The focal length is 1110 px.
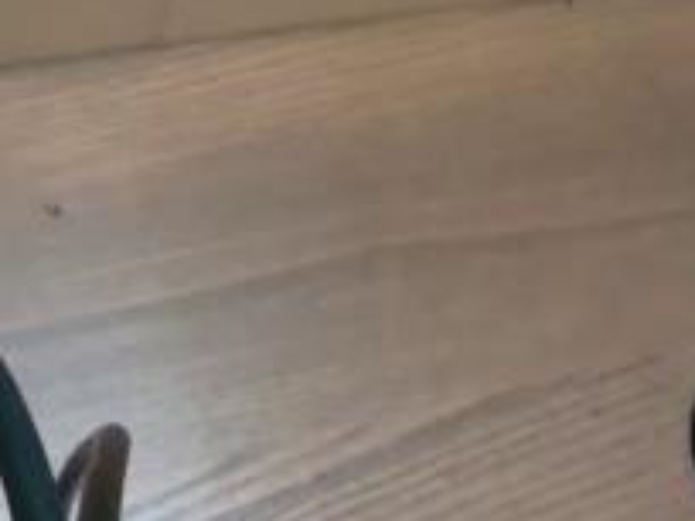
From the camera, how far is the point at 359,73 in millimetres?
721

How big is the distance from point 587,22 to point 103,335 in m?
0.419

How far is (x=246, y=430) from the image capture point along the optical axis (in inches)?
22.97

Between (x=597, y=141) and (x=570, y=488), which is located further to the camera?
(x=597, y=141)

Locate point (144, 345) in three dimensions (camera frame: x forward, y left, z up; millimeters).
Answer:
(584, 109, -45)

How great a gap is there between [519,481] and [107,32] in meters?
0.346

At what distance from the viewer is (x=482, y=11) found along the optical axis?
0.782m

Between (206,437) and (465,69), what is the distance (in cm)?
31.5

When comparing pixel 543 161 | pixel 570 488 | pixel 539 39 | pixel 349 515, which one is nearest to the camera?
pixel 349 515

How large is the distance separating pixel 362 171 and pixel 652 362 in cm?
20.3

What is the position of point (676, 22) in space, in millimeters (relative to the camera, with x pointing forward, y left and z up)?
(842, -221, 164)

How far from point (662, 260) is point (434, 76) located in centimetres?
18.1

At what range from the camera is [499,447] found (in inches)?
24.94

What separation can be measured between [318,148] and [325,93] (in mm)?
41

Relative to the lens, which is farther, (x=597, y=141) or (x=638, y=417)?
(x=597, y=141)

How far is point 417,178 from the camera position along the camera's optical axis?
0.698 meters

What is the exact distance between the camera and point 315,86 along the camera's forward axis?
705 mm

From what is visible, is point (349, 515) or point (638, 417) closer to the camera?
point (349, 515)

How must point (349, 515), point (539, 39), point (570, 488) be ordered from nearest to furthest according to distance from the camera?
point (349, 515)
point (570, 488)
point (539, 39)

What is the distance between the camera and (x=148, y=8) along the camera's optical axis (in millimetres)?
640

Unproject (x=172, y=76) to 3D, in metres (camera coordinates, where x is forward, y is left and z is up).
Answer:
(0.669, 0.107, 0.111)

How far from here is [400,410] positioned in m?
0.622

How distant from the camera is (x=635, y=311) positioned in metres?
0.711
